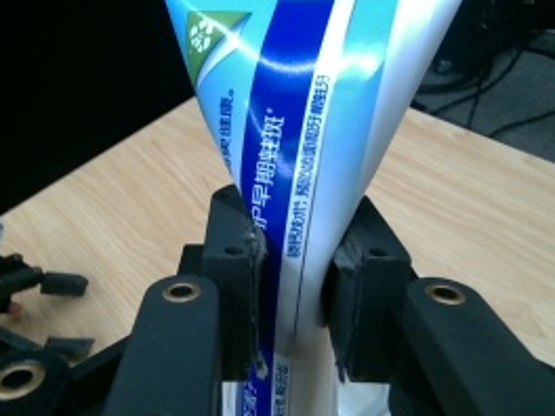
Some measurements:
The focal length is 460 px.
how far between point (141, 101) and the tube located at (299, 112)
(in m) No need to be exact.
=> 0.94 metres
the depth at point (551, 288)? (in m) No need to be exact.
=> 0.36 metres
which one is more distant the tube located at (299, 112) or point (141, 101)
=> Point (141, 101)
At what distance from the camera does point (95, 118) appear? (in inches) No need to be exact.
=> 36 inches
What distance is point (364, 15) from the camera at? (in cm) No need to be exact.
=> 7 centimetres
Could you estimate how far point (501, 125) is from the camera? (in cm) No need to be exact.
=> 144 centimetres
